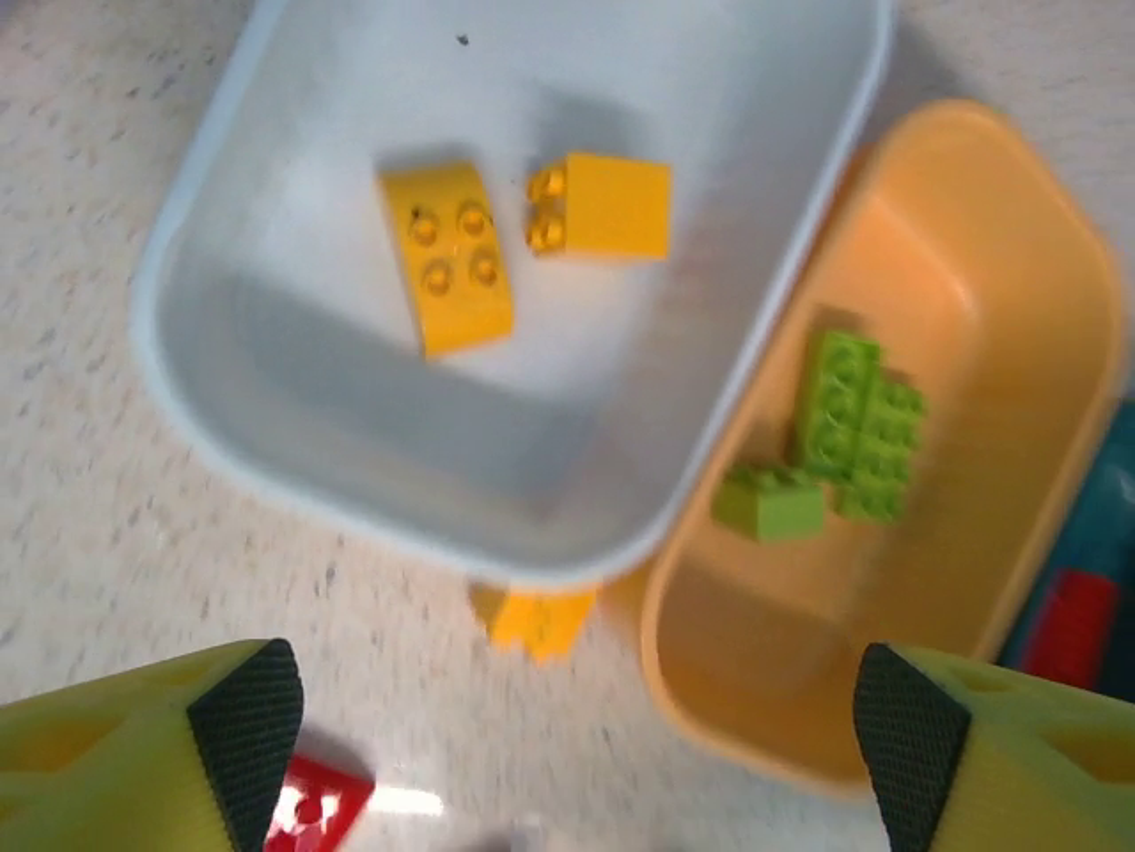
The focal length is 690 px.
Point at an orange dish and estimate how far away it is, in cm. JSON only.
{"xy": [994, 267], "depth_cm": 31.2}
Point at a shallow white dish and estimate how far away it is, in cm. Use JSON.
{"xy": [321, 373], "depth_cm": 23.2}
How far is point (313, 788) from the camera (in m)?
0.24
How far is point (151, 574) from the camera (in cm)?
22.1
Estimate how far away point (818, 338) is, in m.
0.30
